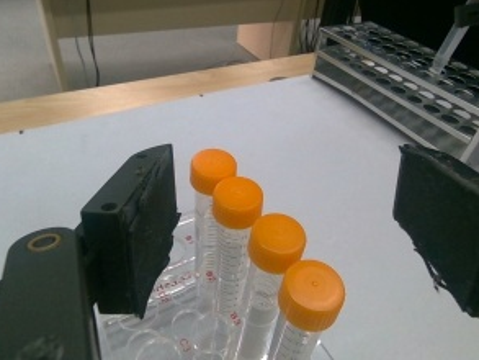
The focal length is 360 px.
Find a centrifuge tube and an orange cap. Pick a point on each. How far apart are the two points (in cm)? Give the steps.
Centrifuge tube: pixel (277, 233), depth ≈ 13.1 cm
Orange cap: pixel (311, 290), depth ≈ 11.4 cm
Gap in the image plane ≈ 1.8 cm
Depth gap = 13.1 - 11.4 = 1.7 cm
Distance = sqrt(gap in the image plane^2 + depth gap^2) = sqrt(1.8^2 + 1.7^2) = 2.5 cm
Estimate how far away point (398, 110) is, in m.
0.42
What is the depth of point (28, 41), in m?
2.08
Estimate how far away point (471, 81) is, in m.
0.39
